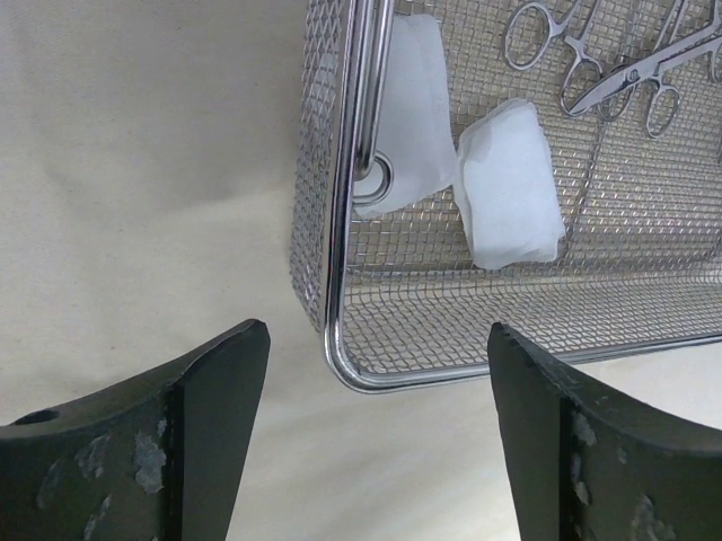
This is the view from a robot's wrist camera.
Q1. Compute the depth of the cloth at (504, 191) in camera coordinates.
(A) 110mm
(B) 226mm
A1. B

Q2. Whether the cloth at (504, 191) is to the gripper's right.
(A) No
(B) Yes
A2. B

